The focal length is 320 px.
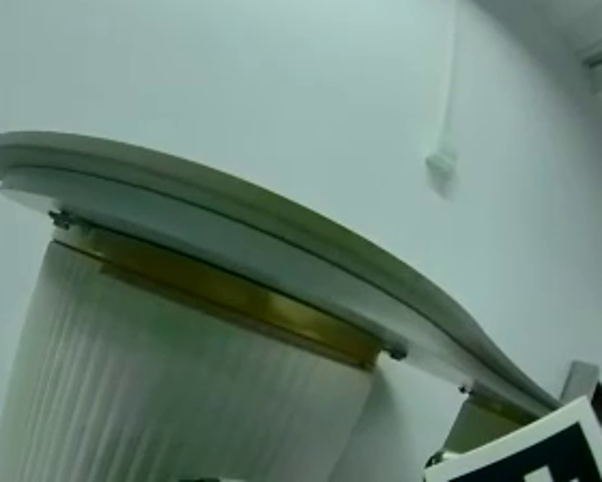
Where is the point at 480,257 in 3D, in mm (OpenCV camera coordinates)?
(573, 32, 1039)

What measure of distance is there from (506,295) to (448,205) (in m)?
0.38

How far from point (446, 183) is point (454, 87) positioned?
35.4 centimetres

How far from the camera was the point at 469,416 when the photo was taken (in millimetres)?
715

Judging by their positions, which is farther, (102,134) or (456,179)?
(456,179)

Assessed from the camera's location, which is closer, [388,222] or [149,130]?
[149,130]

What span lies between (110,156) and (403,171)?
928mm

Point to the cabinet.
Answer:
[164, 403]

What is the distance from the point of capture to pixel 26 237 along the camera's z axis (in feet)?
1.93

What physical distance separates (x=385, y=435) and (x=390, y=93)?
1.05m

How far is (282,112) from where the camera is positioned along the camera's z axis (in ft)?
2.78

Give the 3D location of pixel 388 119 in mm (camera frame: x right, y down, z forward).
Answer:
(252, -346, 960)

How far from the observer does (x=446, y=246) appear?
0.99m

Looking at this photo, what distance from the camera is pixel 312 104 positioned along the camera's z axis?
881 millimetres

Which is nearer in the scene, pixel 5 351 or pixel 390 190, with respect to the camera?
pixel 5 351

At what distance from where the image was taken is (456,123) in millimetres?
1062

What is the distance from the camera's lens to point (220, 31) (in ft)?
2.70

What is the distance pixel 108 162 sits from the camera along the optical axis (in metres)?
0.12
